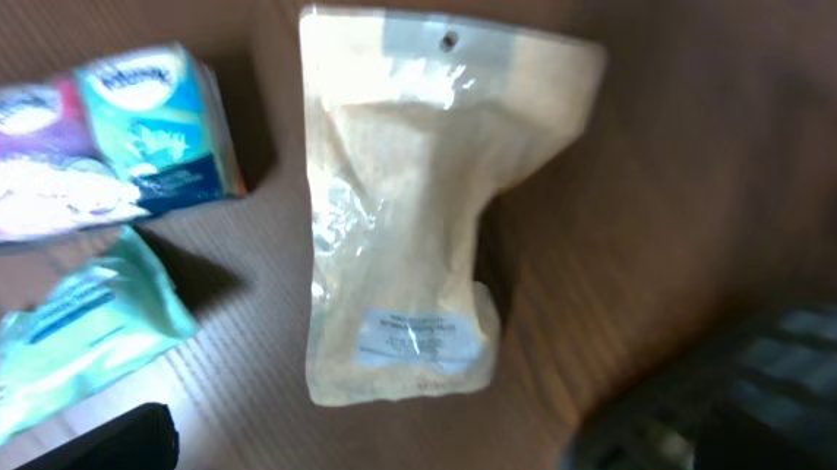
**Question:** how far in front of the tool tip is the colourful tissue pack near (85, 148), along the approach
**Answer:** about 14.6 cm

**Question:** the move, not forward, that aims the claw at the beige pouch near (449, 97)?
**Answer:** right: 2.8 cm, then up: 4.0 cm

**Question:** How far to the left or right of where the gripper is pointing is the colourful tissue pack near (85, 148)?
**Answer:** left: 14.4 cm

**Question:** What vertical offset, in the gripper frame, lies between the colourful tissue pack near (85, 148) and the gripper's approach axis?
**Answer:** up: 2.5 cm

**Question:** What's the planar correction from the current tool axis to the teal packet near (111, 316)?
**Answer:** left: 14.2 cm, then down: 5.4 cm

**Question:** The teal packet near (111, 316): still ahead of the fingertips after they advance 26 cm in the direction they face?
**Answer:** no

